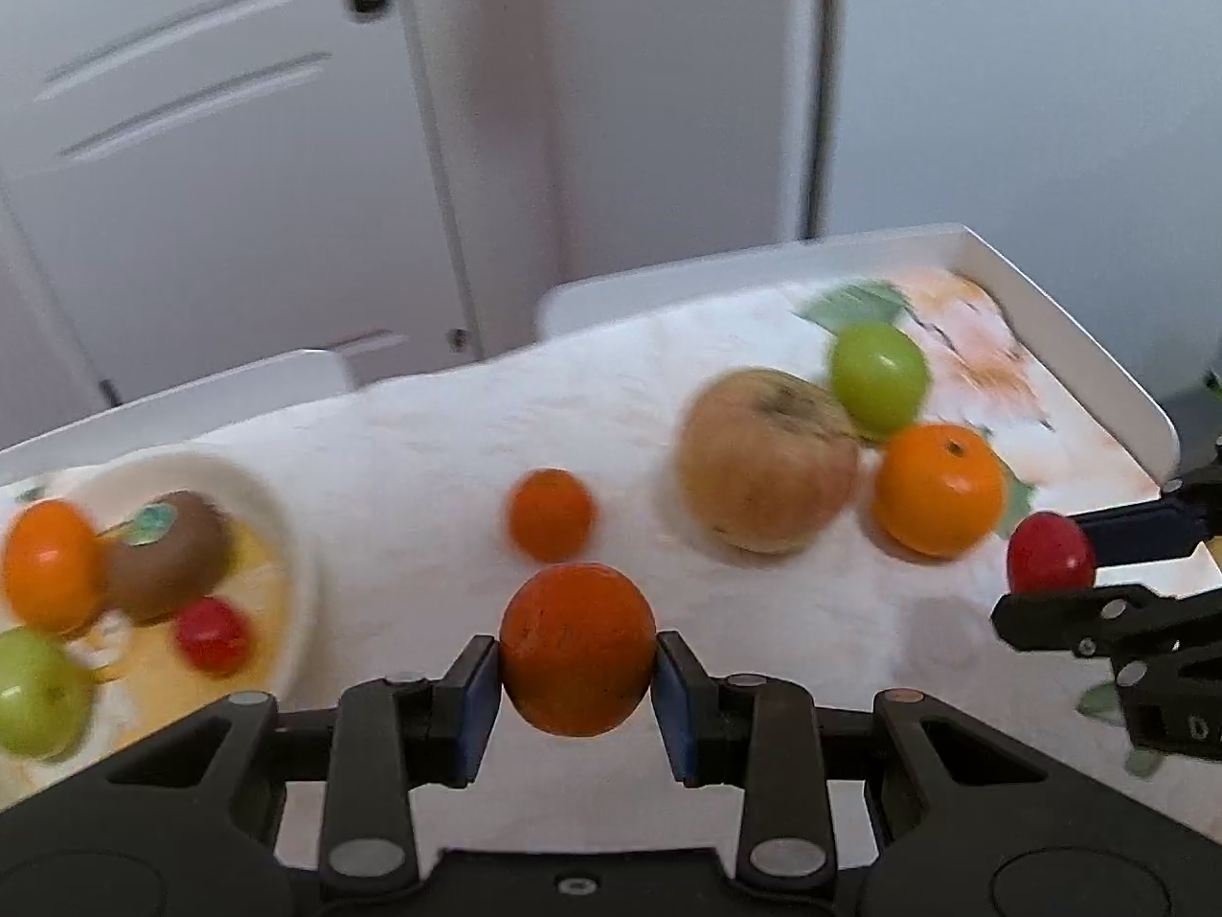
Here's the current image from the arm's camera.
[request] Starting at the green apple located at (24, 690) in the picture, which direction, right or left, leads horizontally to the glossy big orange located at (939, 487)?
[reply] right
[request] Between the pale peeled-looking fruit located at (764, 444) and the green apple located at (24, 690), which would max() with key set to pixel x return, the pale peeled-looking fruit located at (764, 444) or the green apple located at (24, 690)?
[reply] the pale peeled-looking fruit
